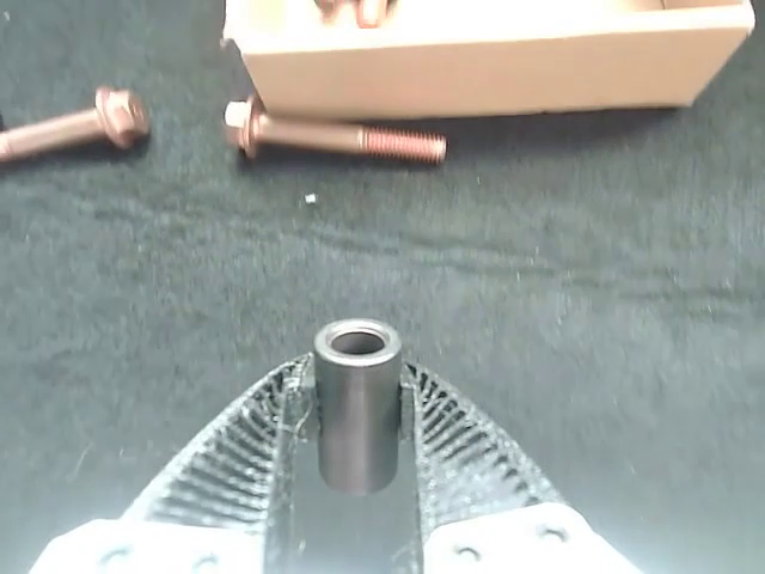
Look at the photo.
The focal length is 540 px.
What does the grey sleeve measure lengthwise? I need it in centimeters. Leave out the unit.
4
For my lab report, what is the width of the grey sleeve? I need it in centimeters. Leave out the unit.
2
